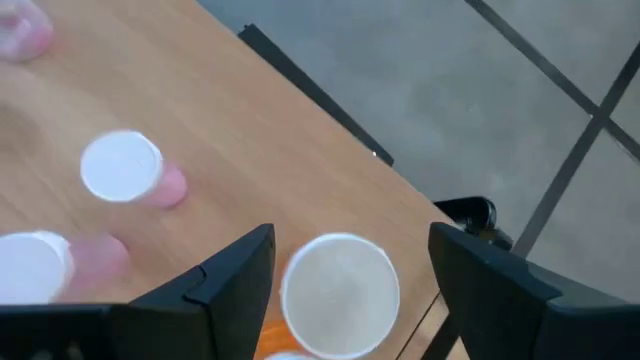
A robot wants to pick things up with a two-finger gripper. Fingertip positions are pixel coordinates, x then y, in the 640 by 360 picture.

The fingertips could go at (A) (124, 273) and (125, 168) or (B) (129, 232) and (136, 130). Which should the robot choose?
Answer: B

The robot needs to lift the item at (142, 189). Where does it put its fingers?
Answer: [[122, 230], [177, 133]]

